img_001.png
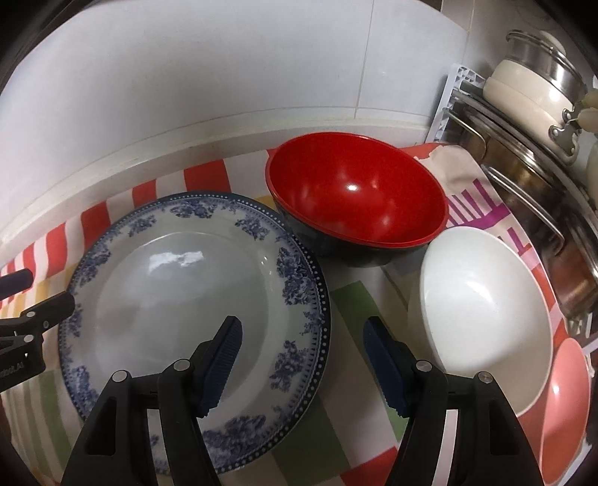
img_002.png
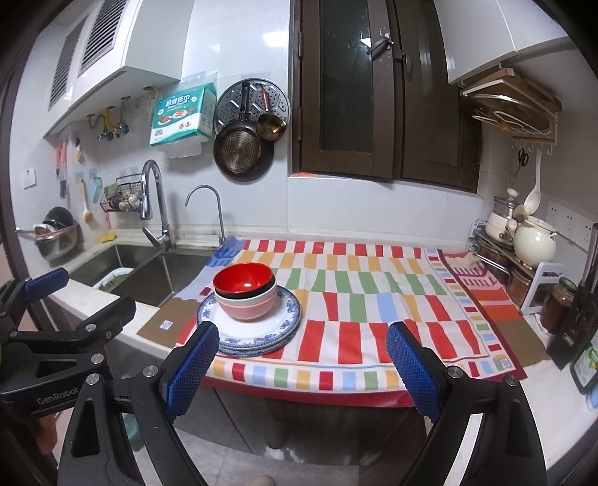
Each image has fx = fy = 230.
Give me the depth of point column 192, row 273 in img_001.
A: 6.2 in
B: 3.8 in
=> A
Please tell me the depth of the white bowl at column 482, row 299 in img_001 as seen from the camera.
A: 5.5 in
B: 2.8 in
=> A
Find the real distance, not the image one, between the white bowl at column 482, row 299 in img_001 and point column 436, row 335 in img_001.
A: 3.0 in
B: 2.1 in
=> B
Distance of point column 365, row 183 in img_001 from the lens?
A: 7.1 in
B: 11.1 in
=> A
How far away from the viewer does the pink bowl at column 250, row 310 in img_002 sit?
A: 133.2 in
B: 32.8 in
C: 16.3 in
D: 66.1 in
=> C
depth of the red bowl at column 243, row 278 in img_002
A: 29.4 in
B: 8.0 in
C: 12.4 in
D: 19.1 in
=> D
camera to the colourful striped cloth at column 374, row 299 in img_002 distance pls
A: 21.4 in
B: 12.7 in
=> A
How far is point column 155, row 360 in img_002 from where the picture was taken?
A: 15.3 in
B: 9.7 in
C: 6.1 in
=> A
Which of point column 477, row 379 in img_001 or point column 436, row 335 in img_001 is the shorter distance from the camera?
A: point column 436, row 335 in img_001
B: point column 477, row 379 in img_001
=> B
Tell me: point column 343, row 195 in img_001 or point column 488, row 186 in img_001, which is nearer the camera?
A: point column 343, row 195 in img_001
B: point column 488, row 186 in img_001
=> A
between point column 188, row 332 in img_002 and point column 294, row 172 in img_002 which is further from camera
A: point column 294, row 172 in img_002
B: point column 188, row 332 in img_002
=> A
